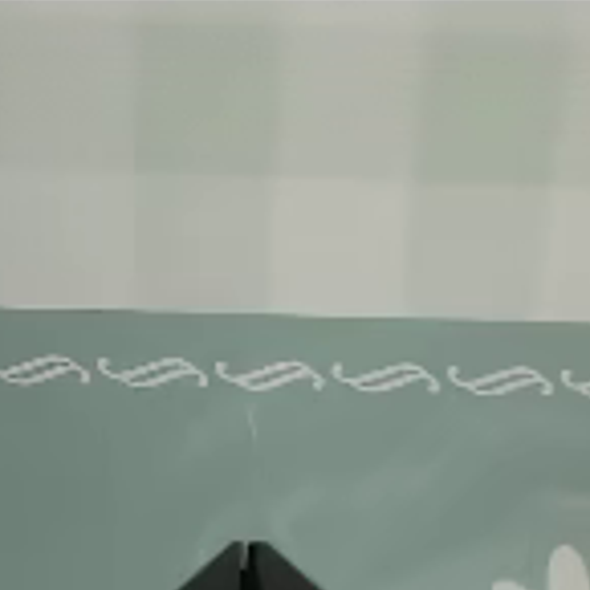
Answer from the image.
Looking through the camera, point (50, 132) is about 273 millimeters away.
In this image, the depth of point (193, 400) is roughly 296 millimeters.
The depth of point (282, 83) is 278 millimeters.
The z-distance from the camera to point (368, 274) is 294 millimeters.
